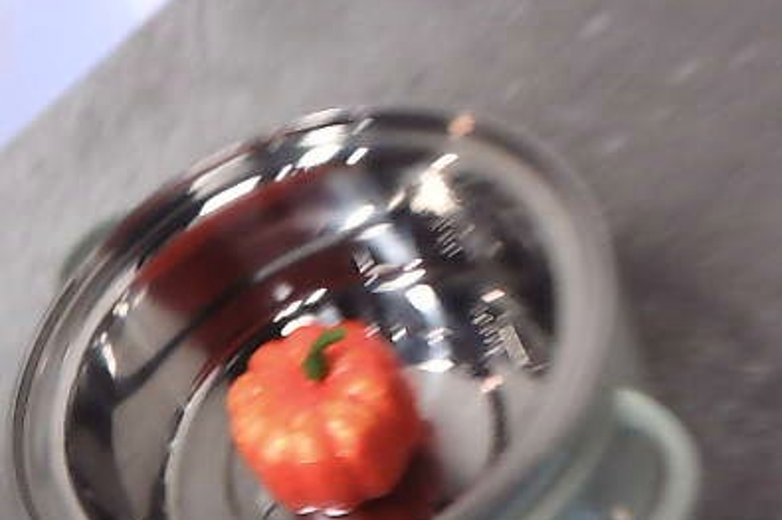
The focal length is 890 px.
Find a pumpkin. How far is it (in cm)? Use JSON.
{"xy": [325, 418], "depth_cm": 34.8}
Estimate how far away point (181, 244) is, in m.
0.41
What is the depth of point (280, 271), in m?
0.43
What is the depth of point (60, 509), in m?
0.34
